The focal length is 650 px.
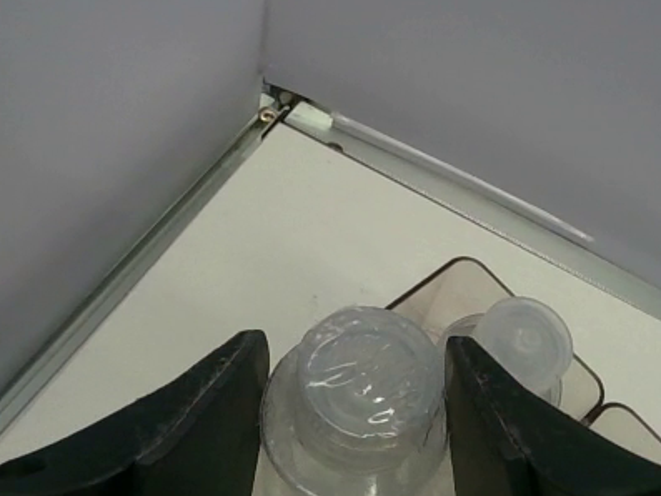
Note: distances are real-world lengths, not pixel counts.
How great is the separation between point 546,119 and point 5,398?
0.937 feet

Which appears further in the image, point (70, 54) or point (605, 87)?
point (605, 87)

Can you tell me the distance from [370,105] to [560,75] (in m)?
0.117

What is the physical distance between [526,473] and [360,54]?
32.3 centimetres

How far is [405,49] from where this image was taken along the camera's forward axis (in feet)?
1.140

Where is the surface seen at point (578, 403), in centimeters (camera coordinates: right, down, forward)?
(9.3, 5.8, 23.5)

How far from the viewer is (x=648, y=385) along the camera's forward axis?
1.032ft

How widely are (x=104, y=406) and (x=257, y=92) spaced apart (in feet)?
0.702

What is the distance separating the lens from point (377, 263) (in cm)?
33.1

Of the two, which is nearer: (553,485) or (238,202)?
(553,485)

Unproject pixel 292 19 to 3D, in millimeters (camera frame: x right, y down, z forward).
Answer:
(-21, -128, 371)

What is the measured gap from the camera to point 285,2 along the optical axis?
0.364 m

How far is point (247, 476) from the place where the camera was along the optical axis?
12.8 centimetres

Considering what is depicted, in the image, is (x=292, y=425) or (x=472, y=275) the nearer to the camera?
(x=292, y=425)

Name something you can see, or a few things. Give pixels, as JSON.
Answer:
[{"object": "clear organizer", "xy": [465, 270]}, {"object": "clear bottle", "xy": [352, 440]}]

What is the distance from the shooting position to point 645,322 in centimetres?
33.9

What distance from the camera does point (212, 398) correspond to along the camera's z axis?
0.104m

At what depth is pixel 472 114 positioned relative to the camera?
0.356 meters
